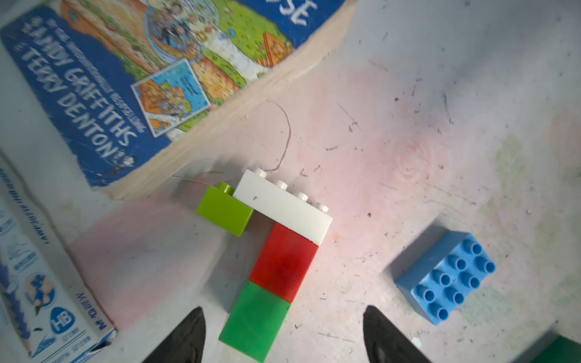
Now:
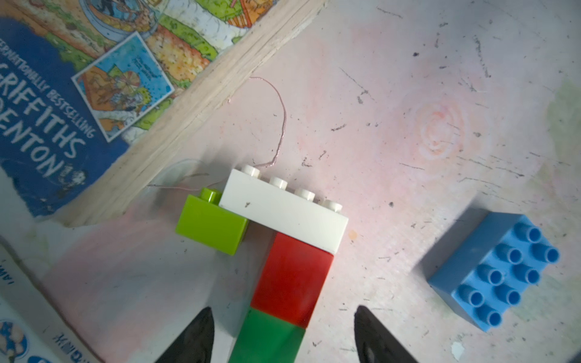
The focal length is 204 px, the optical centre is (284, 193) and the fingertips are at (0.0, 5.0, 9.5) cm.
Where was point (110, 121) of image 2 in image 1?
[158, 121]
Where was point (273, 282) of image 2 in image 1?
[269, 262]
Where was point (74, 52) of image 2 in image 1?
[135, 67]
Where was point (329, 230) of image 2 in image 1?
[317, 226]
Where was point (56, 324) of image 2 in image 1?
[78, 284]
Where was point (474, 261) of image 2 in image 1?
[430, 267]
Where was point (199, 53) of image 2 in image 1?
[232, 81]
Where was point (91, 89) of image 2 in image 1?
[146, 96]
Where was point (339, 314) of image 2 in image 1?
[320, 302]
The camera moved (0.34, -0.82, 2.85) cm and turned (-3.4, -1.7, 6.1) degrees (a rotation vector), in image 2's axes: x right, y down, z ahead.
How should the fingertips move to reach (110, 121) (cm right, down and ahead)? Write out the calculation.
Same point in image 1: (158, 121)
Lens distortion: small
With the camera's turn undone = (158, 121) rotated by (3.4, 1.7, -6.1) degrees = (156, 122)
Disparity in x = 156 - 110 = 46 px
Pixels from centre = 156 - 284 = -128 px
Depth = (focal length * move right - pixels from centre * move ahead) / disparity = (204 * 0.34 - (-128) * 2.85) / 46 = (69.36 - (-364.8)) / 46 = 434.16 / 46 = 9.4 cm
Right of the camera = (x - centre x) * depth / focal length = (110 - 284) * 9.4 / 204 = -8.0 cm
Down from the camera = (y - centre y) * depth / focal length = (121 - 193) * 9.4 / 204 = -3.3 cm
From the fingertips = (right, down, depth) - fingertips = (-8.0, -3.3, 9.4) - (0.0, 5.0, 9.5) = (-8.0, -8.3, -0.1) cm
Between the fingers? no
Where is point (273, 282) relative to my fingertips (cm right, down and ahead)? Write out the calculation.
Same point in image 1: (269, 262)
Lens distortion: small
With the camera's turn undone = (269, 262) rotated by (3.4, 1.7, -6.1) degrees = (282, 250)
Disparity in y = 250 - 282 = -32 px
Pixels from centre = 250 - 193 = 57 px
Depth = (focal length * move down - pixels from centre * move ahead) / disparity = (204 * (-0.82) - 57 * 2.85) / (-32) = (-167.28 - 162.45) / (-32) = -329.73 / (-32) = 10.3 cm
Right of the camera ~ -0.5 cm
Down from the camera ~ 4.2 cm
From the fingertips = (right, down, depth) - fingertips = (-0.5, 4.2, 10.3) - (0.0, 5.0, 9.5) = (-0.5, -0.8, 0.8) cm
Between the fingers? maybe
